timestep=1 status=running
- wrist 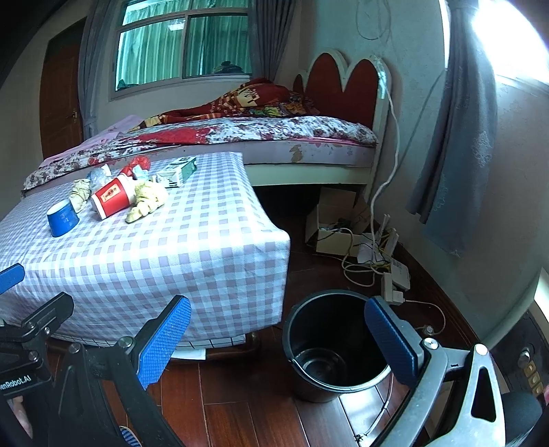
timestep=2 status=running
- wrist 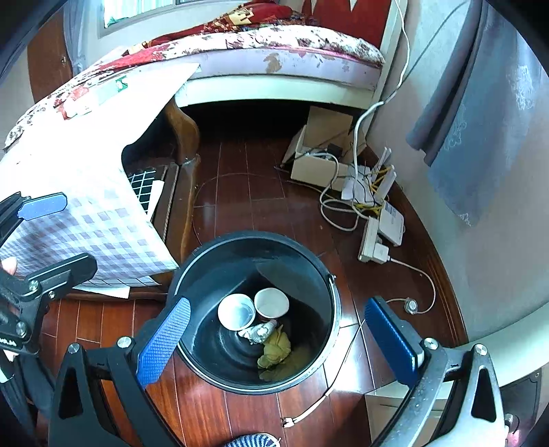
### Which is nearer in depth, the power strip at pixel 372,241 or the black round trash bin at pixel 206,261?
the black round trash bin

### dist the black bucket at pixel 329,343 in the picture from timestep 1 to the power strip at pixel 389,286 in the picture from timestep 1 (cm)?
roughly 33.5cm

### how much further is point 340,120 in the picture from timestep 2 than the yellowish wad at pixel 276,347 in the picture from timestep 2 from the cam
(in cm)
roughly 36.1cm

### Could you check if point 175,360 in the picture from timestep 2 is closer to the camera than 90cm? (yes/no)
yes

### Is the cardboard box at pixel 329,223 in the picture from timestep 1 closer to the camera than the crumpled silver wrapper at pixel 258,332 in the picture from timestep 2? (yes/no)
no

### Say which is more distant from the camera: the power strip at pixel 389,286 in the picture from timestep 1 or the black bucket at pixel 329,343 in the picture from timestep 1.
the power strip

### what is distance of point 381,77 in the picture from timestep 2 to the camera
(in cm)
roughly 57.7cm

